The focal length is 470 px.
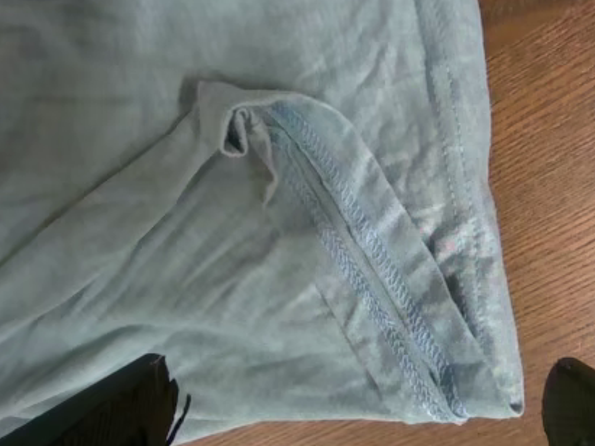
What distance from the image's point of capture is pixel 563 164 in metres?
0.156

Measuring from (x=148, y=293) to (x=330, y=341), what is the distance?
8.2cm

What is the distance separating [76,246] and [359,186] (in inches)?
5.05

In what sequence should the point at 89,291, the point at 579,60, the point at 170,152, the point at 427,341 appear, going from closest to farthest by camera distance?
the point at 579,60, the point at 427,341, the point at 170,152, the point at 89,291

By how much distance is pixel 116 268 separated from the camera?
0.214 m

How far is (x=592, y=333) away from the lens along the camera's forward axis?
165 millimetres

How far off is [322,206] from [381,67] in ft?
0.185

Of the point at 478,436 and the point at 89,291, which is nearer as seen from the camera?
the point at 478,436

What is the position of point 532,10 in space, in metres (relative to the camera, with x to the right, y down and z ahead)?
(0.080, -0.073, 0.149)

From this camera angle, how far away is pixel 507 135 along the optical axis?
159 millimetres

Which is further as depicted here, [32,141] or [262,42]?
[32,141]

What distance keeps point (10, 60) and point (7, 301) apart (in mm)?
108

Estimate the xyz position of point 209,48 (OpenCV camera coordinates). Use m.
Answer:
(-0.033, -0.067, 0.183)

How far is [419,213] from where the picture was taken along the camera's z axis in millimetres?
170

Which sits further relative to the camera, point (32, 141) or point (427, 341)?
point (32, 141)

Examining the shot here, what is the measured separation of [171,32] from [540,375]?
0.196m

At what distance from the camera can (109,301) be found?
219 millimetres

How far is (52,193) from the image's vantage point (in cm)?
21.6

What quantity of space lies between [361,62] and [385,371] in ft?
0.393

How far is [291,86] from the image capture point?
0.581ft

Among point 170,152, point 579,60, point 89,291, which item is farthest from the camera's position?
point 89,291

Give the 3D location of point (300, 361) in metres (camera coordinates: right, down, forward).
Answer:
(0.002, 0.058, 0.199)

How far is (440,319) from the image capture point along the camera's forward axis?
0.171 m
